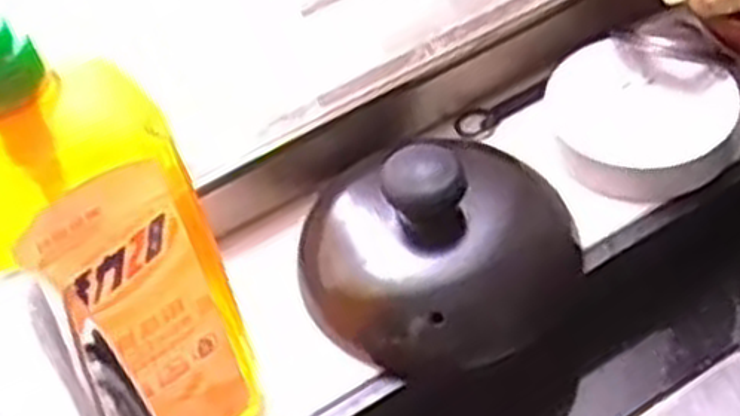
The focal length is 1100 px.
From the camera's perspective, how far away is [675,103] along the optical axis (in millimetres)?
618

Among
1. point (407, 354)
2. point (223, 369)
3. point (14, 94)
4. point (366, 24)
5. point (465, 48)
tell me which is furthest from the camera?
point (366, 24)

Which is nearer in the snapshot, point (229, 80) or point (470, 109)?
point (470, 109)

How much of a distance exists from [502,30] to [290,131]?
136mm

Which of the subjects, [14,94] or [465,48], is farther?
[465,48]

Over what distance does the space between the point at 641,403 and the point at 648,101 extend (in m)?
0.172

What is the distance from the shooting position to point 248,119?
85.0 centimetres

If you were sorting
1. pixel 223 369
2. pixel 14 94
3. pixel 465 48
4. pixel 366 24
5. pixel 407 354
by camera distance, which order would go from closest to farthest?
pixel 14 94 < pixel 223 369 < pixel 407 354 < pixel 465 48 < pixel 366 24

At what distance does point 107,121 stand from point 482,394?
370 mm

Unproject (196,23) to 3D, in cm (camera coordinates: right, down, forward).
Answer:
(-12.8, -13.7, 82.0)

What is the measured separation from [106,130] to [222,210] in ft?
0.838

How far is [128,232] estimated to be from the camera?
0.427 meters

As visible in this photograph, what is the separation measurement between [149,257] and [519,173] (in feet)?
0.776

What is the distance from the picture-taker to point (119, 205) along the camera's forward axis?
1.380 ft

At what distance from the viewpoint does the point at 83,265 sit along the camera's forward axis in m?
0.417

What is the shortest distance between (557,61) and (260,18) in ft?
0.884

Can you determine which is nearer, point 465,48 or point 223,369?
point 223,369

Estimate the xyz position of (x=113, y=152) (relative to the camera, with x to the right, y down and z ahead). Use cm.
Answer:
(-9.7, -2.1, 42.1)

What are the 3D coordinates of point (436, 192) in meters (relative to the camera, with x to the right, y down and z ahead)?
(0.032, -0.008, 0.537)

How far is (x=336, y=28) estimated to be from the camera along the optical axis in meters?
0.837

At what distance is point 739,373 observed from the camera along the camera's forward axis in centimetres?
57.8

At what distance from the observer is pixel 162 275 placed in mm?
450

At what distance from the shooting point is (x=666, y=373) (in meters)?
0.585
